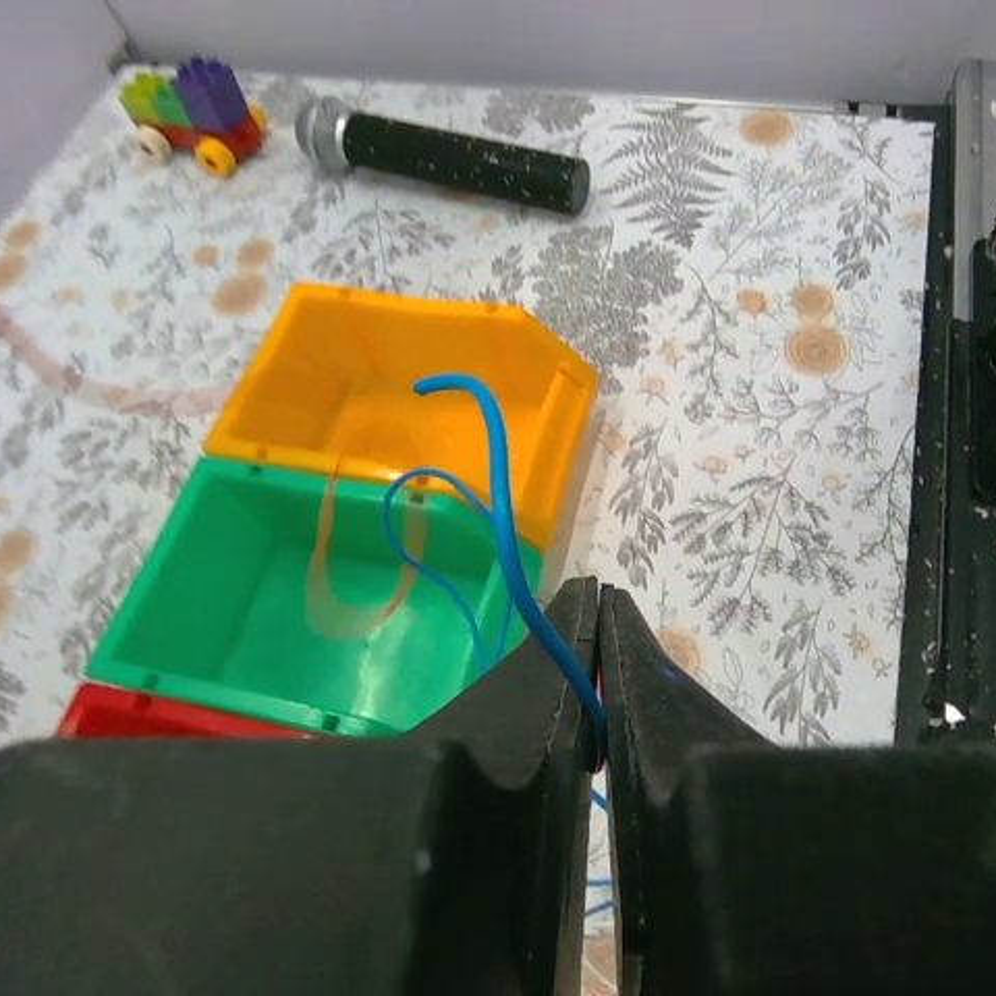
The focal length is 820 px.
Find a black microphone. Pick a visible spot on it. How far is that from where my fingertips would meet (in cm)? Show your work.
Where the fingertips would meet: pixel (598, 604), depth ≈ 14.9 cm
Black microphone: pixel (339, 135), depth ≈ 59.6 cm
Forward = object depth - fingertip depth = 59.6 - 14.9 = 44.7 cm
Right of the fingertips ≈ -19.6 cm
Down from the fingertips ≈ -29.1 cm
Distance = √(forward² + right² + down²) = √(44.7² + (-19.6)² + (-29.1)²) = 56.8 cm
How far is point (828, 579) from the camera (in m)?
0.44
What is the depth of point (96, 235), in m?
0.62
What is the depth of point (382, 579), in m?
0.46
